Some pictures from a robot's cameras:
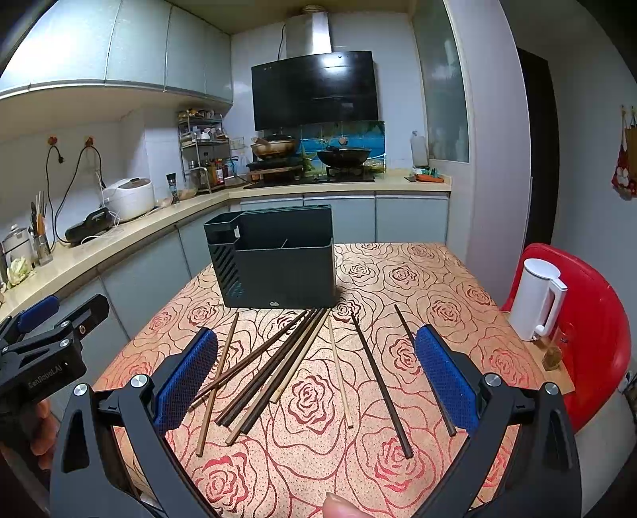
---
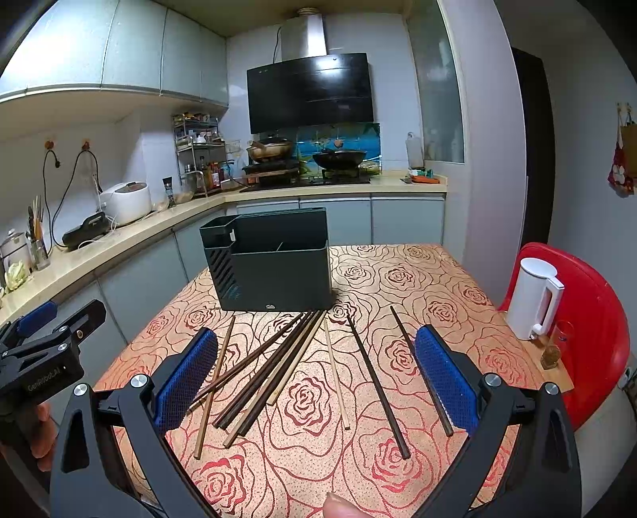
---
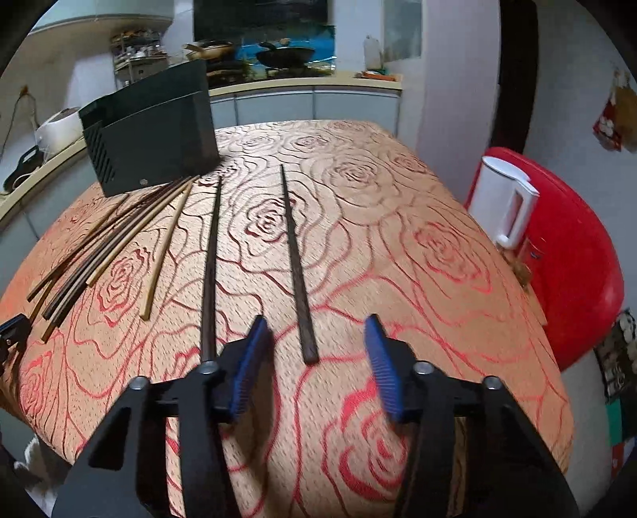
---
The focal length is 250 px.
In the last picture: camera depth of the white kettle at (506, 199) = 425 mm.
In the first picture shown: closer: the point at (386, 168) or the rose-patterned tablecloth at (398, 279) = The rose-patterned tablecloth at (398, 279).
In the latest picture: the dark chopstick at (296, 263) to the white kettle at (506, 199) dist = 538 mm.
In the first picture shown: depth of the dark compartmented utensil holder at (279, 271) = 392 mm.
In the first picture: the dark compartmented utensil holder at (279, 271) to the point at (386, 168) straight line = 1470 mm.
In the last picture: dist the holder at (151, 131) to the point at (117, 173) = 98 mm.
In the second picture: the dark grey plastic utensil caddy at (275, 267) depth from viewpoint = 387 mm.
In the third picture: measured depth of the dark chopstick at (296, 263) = 165 mm.
